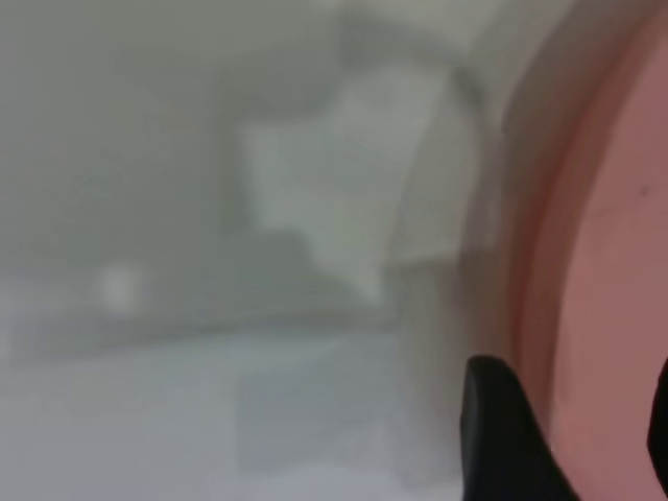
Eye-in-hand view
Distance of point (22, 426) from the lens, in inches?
4.8
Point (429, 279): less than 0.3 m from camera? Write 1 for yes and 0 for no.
1
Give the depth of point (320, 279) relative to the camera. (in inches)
5.4
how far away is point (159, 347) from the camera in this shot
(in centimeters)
12.8
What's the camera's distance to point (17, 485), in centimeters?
12.3
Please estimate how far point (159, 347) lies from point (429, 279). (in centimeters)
6.1
